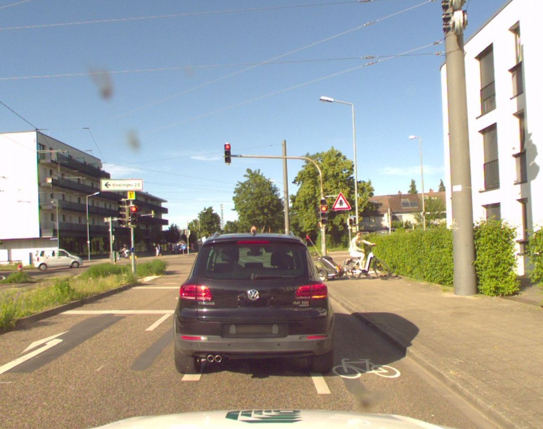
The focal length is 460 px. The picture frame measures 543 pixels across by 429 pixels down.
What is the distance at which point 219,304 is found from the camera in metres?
4.75

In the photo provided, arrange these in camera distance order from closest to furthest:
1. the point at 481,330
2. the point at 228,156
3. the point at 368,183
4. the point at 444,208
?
1. the point at 481,330
2. the point at 228,156
3. the point at 368,183
4. the point at 444,208

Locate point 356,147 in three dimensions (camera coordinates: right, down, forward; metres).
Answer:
(4.35, -3.43, 24.09)

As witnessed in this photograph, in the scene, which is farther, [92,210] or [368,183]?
[92,210]

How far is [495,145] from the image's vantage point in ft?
56.6

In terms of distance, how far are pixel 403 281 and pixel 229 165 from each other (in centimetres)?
905

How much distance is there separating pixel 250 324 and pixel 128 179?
1599cm

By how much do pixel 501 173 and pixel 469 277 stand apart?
7239 millimetres

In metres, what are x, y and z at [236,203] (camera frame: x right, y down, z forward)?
(-5.69, -1.70, 70.45)

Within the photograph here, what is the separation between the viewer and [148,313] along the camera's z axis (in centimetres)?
975

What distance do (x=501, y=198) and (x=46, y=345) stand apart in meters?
15.3

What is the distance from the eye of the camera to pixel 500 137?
54.1 feet

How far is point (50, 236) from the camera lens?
55.9 metres

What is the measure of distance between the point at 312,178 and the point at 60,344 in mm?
45569

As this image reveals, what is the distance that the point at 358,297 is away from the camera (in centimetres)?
1129

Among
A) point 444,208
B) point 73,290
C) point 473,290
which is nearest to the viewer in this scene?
point 473,290

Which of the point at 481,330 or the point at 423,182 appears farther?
the point at 423,182

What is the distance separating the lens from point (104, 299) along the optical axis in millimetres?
12327

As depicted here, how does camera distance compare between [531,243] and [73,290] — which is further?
[73,290]

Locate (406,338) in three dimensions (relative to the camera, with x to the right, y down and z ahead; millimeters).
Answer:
(1935, 1781, 6587)

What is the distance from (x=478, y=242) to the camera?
36.0 feet

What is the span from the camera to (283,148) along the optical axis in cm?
5231

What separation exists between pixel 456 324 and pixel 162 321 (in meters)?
5.34
